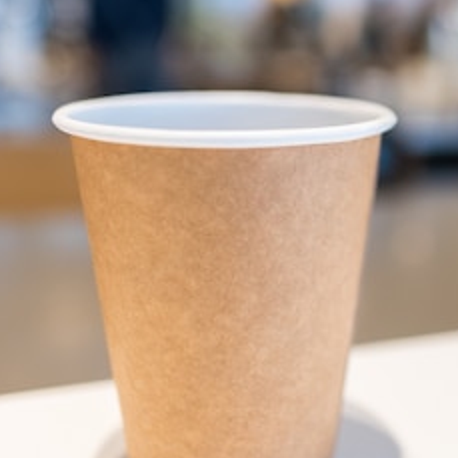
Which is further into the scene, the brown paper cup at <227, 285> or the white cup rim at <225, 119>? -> The white cup rim.
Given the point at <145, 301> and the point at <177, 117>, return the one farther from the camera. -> The point at <177, 117>.
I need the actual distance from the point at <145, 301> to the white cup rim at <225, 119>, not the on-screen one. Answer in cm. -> About 6 cm.
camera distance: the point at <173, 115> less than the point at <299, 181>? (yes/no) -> No.
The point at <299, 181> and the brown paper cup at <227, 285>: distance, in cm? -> About 3 cm.
